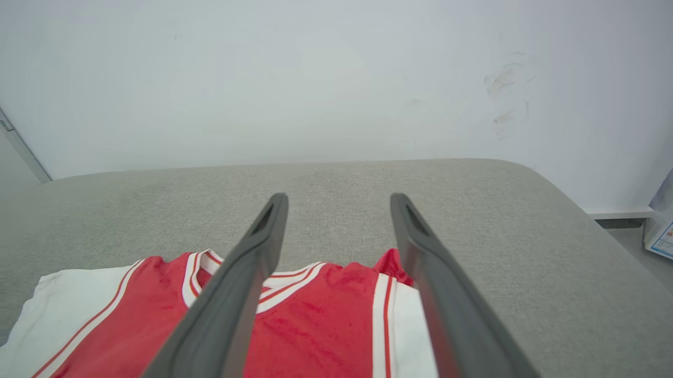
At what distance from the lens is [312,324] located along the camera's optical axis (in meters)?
0.206

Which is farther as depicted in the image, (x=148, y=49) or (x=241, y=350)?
(x=148, y=49)

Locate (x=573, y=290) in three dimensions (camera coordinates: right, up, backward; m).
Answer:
(0.240, -0.106, -0.244)

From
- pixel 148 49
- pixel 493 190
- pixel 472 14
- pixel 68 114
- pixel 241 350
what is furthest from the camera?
pixel 68 114

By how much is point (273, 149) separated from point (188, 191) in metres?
0.292

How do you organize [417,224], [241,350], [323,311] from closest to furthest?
[241,350] < [417,224] < [323,311]

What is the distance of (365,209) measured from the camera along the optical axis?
0.360 metres

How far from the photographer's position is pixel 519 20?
51.0 centimetres

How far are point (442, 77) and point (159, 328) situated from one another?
0.654 metres

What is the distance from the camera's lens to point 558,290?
0.246 m

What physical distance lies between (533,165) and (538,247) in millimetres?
491

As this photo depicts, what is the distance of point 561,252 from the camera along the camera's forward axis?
0.285m

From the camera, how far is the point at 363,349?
193 mm

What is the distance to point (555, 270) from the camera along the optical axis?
266 millimetres

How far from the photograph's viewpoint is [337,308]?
0.216 meters

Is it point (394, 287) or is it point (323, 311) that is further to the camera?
point (394, 287)

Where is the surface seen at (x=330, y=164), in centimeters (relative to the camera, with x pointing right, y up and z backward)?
(-0.8, 4.2, -50.3)

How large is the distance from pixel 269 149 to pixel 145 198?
0.329 metres

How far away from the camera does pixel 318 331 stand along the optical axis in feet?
0.661

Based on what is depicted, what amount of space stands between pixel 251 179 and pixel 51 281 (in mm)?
289

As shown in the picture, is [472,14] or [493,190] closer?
[493,190]

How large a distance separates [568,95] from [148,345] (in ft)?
2.831

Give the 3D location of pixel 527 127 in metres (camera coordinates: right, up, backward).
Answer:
(0.474, 0.143, -0.618)
